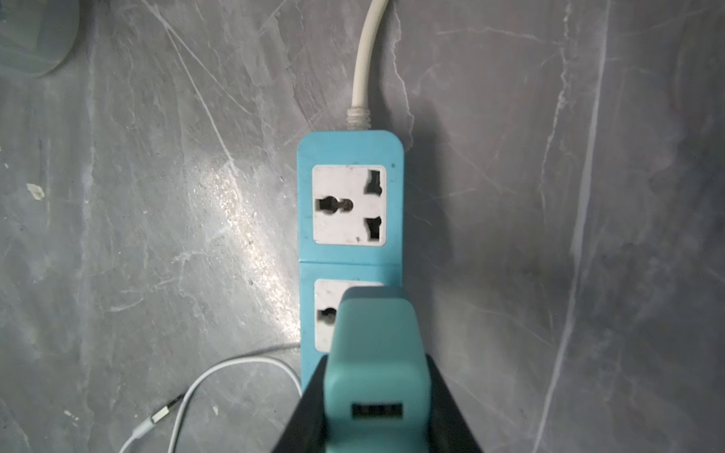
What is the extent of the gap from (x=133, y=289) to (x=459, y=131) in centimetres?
22.2

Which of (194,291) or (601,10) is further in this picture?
(194,291)

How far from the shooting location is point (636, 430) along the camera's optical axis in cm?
15.4

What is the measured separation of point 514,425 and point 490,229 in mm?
108

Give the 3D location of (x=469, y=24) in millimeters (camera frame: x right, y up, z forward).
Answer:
(54, 96, 134)

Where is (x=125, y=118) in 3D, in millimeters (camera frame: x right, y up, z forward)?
(-145, 62, 170)

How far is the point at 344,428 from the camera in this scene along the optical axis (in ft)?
0.226

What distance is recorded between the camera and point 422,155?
14.7 centimetres

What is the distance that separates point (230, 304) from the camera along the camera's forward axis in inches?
7.00

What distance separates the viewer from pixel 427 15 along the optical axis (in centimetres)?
13.6

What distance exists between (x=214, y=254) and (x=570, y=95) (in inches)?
8.39

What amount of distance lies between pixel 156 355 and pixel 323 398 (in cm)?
18.2

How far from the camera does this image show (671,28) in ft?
0.402

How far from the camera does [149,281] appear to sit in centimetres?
18.4

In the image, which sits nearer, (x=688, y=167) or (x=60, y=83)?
(x=688, y=167)

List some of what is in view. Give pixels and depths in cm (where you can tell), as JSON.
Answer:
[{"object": "blue power strip", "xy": [350, 149], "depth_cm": 11.9}, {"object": "teal plug adapter", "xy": [373, 335], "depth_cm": 7.6}, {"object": "loose white USB cable", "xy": [216, 368]}]

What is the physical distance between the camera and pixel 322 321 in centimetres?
13.4
